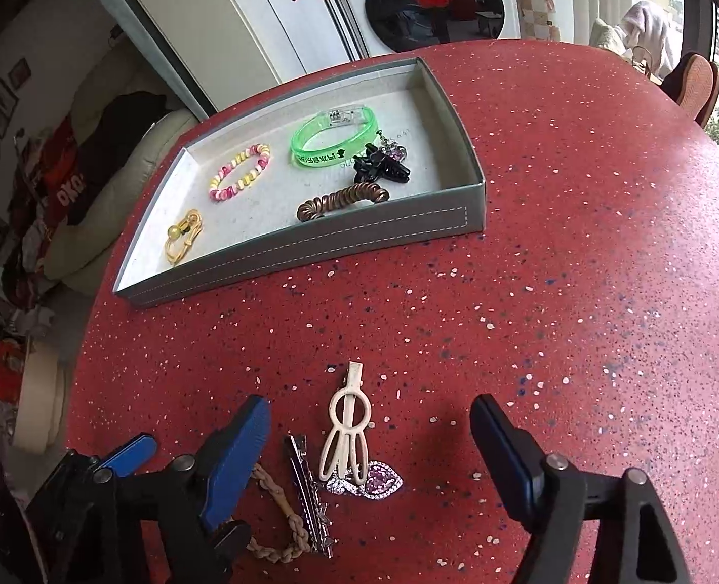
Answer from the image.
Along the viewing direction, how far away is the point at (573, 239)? 0.145m
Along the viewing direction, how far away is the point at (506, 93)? 0.230m
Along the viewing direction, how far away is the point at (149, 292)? 0.210m
